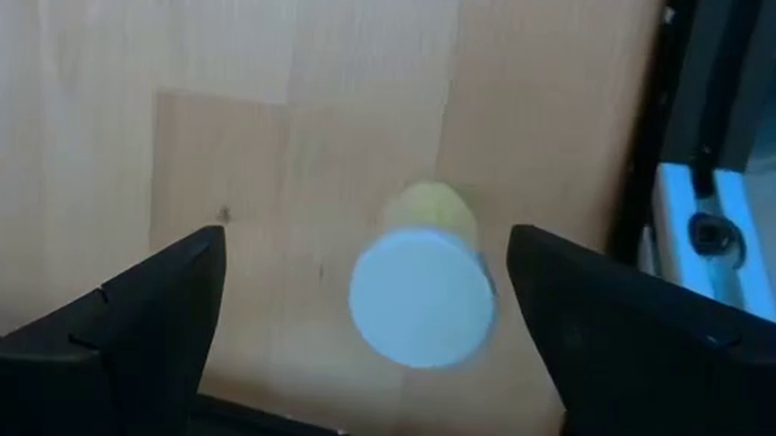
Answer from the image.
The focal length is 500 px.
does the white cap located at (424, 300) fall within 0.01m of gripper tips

no

